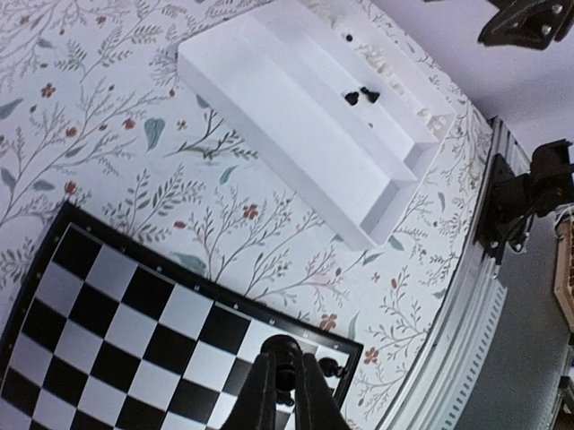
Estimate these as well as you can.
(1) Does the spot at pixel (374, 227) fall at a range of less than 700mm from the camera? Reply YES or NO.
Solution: YES
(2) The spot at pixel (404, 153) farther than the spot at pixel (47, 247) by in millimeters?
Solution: 171mm
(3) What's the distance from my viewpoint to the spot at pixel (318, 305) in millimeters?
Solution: 267mm
